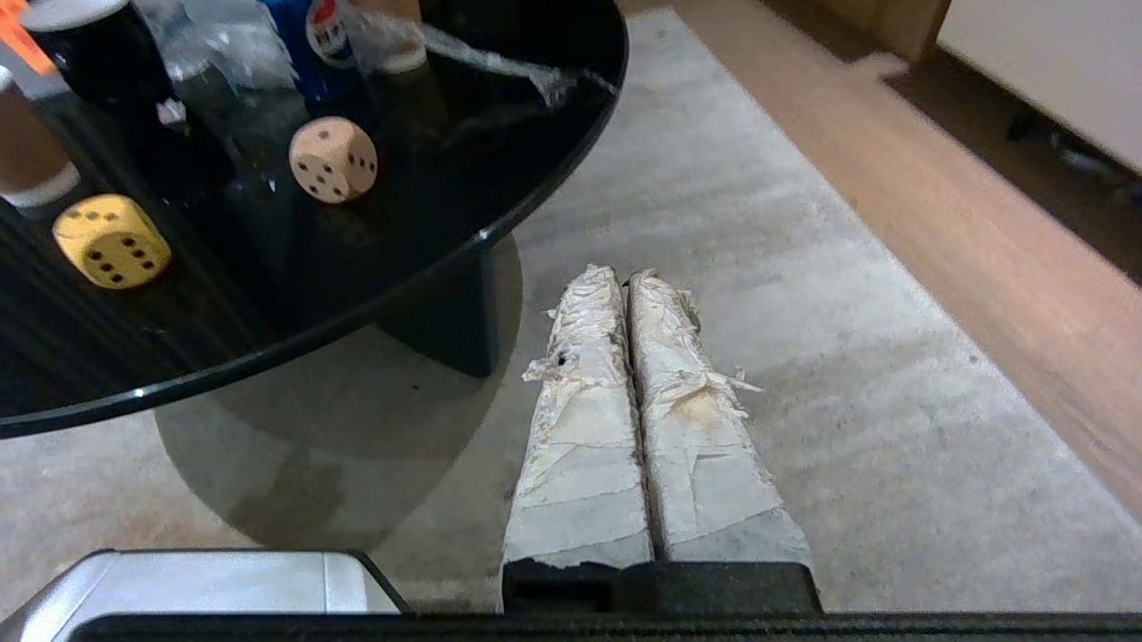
* **pixel of the yellow die:** (111, 242)
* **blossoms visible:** No.
